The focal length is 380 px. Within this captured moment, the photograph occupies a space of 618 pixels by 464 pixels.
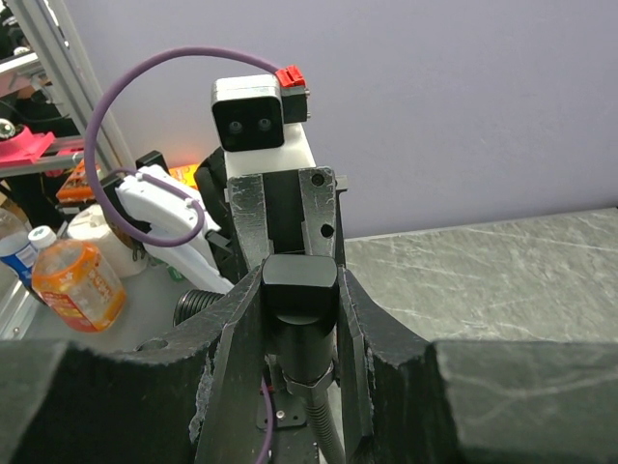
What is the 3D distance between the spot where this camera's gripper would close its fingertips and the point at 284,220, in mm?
81

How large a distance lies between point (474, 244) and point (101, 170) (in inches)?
27.45

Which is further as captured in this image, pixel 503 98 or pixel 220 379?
pixel 503 98

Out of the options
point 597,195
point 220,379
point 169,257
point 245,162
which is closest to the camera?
point 220,379

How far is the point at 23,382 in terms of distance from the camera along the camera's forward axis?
1.24 inches

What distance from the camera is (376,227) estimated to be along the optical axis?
816 mm

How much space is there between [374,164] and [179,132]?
0.355 m

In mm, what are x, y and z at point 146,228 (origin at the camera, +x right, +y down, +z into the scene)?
(-229, -2, 510)

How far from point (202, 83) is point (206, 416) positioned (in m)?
0.625

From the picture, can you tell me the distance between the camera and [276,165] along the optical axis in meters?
0.252

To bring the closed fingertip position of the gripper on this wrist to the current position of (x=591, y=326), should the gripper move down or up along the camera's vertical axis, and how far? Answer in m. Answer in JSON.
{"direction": "down", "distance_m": 0.134}

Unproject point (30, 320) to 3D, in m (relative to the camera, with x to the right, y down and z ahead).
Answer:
(-0.528, 0.167, 0.694)

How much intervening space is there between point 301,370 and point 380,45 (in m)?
0.557

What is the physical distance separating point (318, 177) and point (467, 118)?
53.0cm

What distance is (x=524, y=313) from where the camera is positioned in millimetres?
622

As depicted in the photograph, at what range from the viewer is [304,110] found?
0.247 metres

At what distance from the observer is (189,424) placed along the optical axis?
6.0cm

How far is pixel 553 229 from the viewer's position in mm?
758

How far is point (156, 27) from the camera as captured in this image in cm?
54.8

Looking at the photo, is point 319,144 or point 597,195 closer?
point 319,144

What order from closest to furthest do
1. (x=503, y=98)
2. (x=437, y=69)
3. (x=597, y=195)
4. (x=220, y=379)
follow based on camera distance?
1. (x=220, y=379)
2. (x=437, y=69)
3. (x=503, y=98)
4. (x=597, y=195)

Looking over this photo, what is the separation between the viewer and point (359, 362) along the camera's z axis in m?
0.068

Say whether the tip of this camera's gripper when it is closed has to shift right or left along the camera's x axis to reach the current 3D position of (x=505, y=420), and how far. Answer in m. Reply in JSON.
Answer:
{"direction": "right", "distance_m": 0.020}

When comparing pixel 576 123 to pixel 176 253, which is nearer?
pixel 176 253

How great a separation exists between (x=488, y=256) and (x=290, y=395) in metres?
0.446

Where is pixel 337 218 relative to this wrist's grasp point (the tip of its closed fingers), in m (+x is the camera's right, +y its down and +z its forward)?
(0.018, -0.025, 0.081)

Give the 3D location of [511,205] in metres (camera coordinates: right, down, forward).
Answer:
(0.414, -0.052, 0.802)
